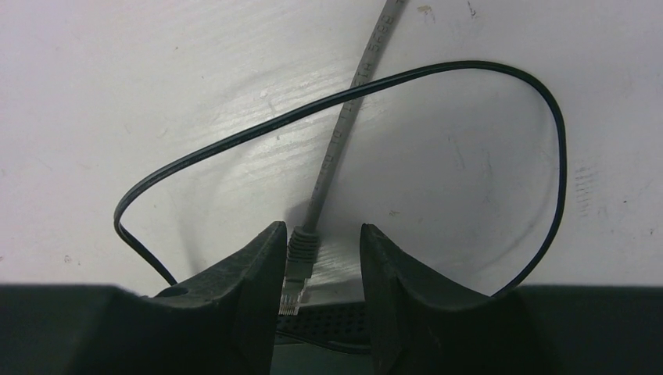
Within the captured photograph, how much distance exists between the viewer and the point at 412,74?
129 mm

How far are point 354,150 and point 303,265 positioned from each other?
0.185ft

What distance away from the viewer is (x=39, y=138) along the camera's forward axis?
0.534 ft

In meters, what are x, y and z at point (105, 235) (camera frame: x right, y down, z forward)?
(-0.115, 0.025, 0.173)

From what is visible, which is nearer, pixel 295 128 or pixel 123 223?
pixel 295 128

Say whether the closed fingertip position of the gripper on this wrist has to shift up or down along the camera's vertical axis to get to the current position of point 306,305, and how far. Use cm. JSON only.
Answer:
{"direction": "down", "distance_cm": 3.9}

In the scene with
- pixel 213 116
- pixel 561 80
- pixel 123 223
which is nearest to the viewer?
pixel 561 80

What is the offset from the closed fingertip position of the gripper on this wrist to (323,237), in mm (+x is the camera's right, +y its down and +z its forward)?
(0, 5, 5)

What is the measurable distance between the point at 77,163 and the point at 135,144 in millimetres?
35

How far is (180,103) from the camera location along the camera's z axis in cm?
14.7

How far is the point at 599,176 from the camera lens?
0.129 m

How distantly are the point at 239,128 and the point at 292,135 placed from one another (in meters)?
0.023

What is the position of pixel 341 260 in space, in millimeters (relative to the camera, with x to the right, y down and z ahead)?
(6, 34, 156)

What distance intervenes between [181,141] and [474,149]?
0.125 metres

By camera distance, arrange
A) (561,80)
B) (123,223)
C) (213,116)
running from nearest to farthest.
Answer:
(561,80) < (213,116) < (123,223)

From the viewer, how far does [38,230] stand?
179 mm

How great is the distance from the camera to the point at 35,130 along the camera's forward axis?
6.37 inches

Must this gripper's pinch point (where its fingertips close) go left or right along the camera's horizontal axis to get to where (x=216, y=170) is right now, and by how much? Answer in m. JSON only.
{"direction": "left", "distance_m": 0.047}

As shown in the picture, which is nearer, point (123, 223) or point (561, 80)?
point (561, 80)

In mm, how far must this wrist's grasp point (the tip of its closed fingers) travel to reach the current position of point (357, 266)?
25

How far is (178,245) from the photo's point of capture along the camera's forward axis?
0.549ft

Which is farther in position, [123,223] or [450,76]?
[123,223]

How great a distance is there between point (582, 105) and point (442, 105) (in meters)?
0.050

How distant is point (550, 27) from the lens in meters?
0.118

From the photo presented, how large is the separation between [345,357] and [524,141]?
112mm

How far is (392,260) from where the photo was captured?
0.317ft

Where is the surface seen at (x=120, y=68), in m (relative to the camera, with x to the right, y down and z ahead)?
(-0.091, -0.052, 0.146)
